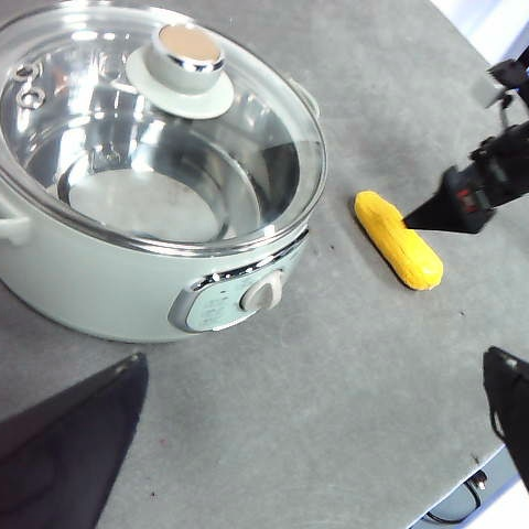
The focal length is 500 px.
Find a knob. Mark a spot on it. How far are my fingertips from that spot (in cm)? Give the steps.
Where the fingertips would meet: at (316, 366), depth ≈ 13.3 cm
Knob: at (262, 294), depth ≈ 35.4 cm
Ahead = object depth - fingertip depth = 35.4 - 13.3 = 22.1 cm
Right of the fingertips ≈ -3.8 cm
Down from the fingertips ≈ -0.6 cm
Distance = √(ahead² + right² + down²) = √(22.1² + (-3.8)² + (-0.6)²) = 22.4 cm
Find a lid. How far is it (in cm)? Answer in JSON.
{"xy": [182, 164], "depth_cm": 45.4}
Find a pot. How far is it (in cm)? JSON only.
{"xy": [146, 162], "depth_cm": 44.8}
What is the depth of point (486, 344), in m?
0.547
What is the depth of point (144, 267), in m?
0.293
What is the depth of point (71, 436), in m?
0.096
